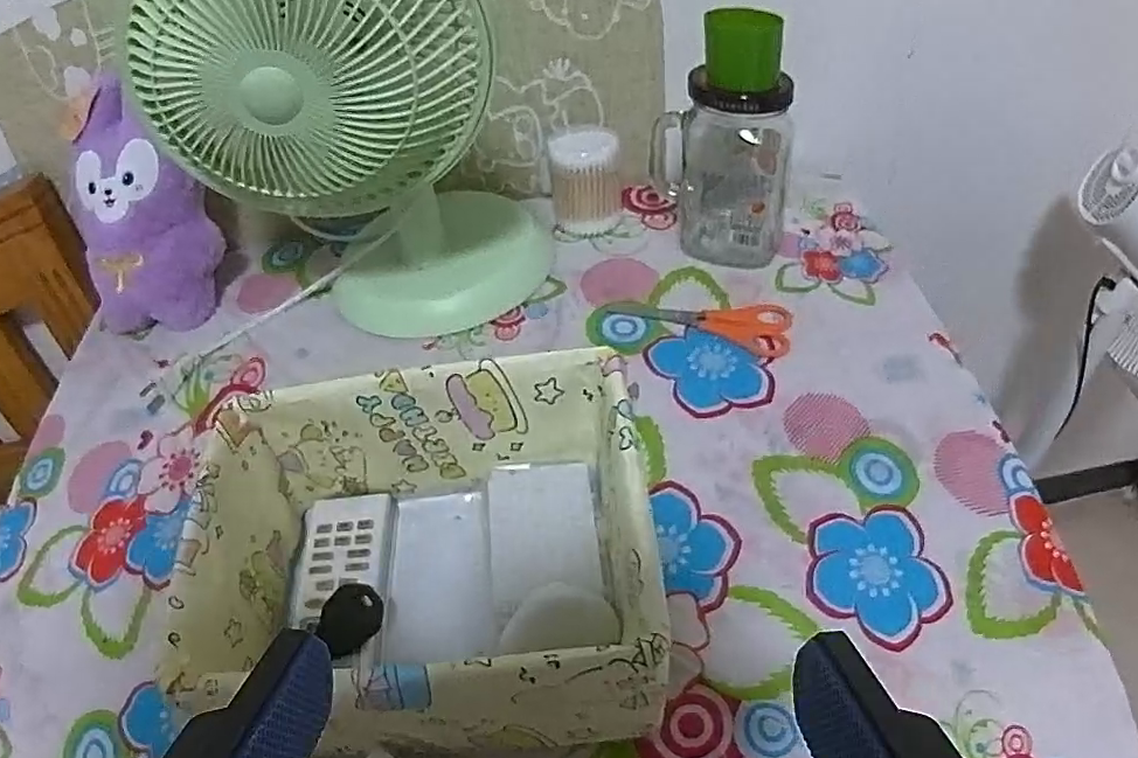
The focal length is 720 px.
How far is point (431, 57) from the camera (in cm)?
31.0
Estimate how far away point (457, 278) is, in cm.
50.2
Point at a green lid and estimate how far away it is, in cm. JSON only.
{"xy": [738, 39], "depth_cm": 38.7}
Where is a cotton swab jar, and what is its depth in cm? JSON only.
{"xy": [582, 155], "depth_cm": 50.7}
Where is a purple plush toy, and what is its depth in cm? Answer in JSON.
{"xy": [154, 250], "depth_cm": 48.7}
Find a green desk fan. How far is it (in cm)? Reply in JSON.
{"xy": [310, 44], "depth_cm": 28.7}
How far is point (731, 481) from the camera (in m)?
0.39
